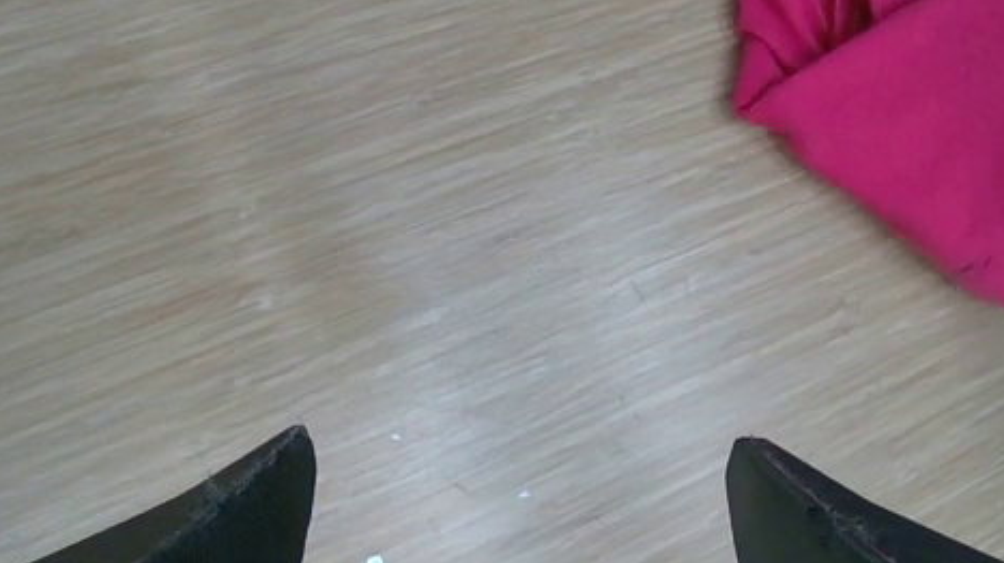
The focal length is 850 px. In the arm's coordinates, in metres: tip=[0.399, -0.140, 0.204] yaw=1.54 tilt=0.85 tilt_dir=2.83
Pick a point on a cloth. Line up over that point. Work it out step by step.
Cloth: at (990, 56)
Where the gripper would land: (383, 361)
Gap right in the picture ~ 0.247 m
Gap up in the picture ~ 0.127 m
Picture right, in the arm's axes = (cos(yaw), sin(yaw)) = (cos(1.54), sin(1.54)) = (0.031, 1.000)
Picture up, in the arm's axes = (-sin(yaw), cos(yaw)) = (-1.000, 0.031)
Move = gap right * picture right + gap up * picture up = 0.247 * (0.031, 1.000) + 0.127 * (-1.000, 0.031) = (-0.119, 0.251) m
Target = tip + move = (0.399, -0.140) + (-0.119, 0.251) = (0.280, 0.111) m
Length of the move = sqrt((-0.119)**2 + 0.251**2) = 0.278 m
Lined up to begin with (within 0.02 m)? 0.278 >= 0.02, so no
